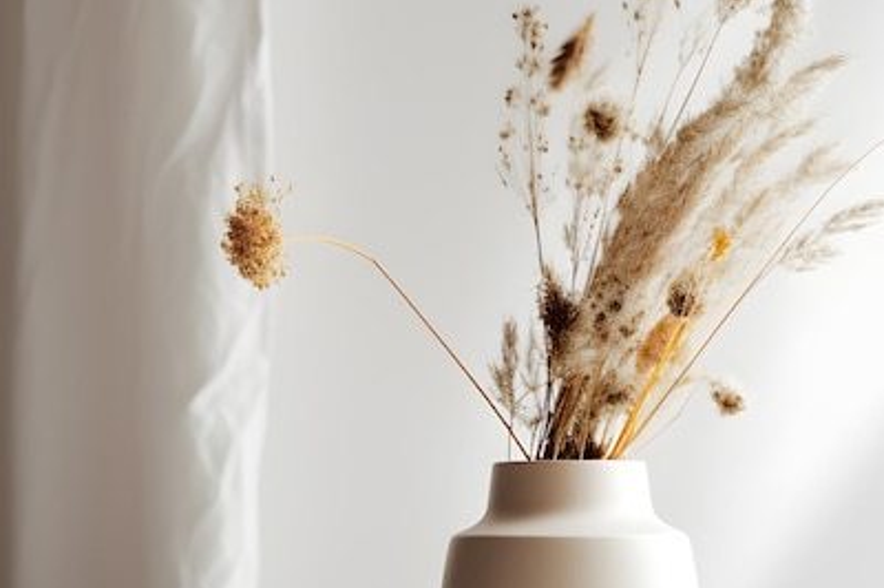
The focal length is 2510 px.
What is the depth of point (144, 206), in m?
1.237
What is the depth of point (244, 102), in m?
1.231
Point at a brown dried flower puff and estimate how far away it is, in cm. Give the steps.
Position in the image: (257, 235)
Endpoints: (255, 182), (259, 286)
Size in pixels = sqrt((259 - 255)^2 + (286 - 182)^2) = 104 px
True size ≈ 4.3 cm
Distance from the camera = focal length * true size / size in pixels = 2510 * 4.3 / 104 = 103.8 cm
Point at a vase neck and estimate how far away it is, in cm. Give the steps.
Position in the image: (571, 489)
Endpoints: (489, 489), (648, 487)
Size in pixels = sqrt((648 - 489)^2 + (489 - 487)^2) = 159 px
True size ≈ 6.8 cm
Distance from the camera = focal length * true size / size in pixels = 2510 * 6.8 / 159 = 107.3 cm
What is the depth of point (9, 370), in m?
1.290
